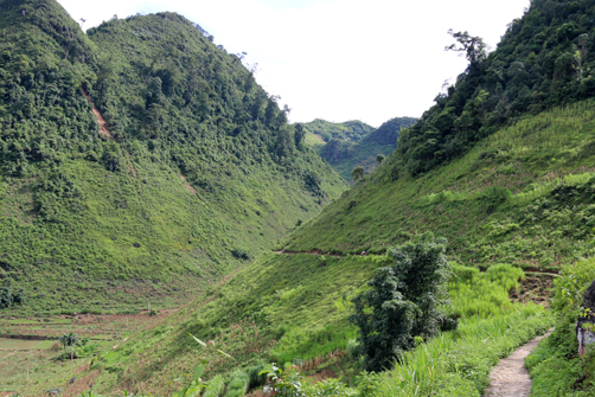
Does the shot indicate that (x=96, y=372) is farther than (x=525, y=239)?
Yes

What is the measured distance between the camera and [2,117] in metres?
75.0

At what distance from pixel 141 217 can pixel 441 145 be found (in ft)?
183

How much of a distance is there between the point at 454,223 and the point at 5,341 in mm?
45131

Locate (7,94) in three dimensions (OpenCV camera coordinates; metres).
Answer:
(-50.85, -18.11, 78.62)

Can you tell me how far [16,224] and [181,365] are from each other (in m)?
54.0

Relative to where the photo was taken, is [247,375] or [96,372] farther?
[96,372]

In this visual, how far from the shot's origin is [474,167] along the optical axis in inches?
1243

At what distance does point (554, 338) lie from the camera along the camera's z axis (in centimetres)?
751

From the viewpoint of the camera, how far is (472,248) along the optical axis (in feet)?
69.0

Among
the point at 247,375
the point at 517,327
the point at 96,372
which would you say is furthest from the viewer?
the point at 96,372

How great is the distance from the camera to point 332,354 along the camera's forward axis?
15900 millimetres

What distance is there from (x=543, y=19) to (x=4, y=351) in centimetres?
6944

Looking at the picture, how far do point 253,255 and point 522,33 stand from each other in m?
57.6

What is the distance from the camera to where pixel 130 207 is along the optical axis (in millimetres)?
75404

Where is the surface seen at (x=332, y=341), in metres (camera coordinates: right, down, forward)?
(1.55, 6.22, 16.97)

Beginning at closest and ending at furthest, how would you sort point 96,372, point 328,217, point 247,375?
point 247,375, point 96,372, point 328,217

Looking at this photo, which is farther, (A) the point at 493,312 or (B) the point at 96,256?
(B) the point at 96,256

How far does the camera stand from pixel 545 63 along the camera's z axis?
1538 inches

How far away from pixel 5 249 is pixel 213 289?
1337 inches

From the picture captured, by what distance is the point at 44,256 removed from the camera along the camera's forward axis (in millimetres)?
61311

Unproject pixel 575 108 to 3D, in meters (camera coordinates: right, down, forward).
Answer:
(22.96, -7.41, 31.86)

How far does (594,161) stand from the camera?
75.0 feet
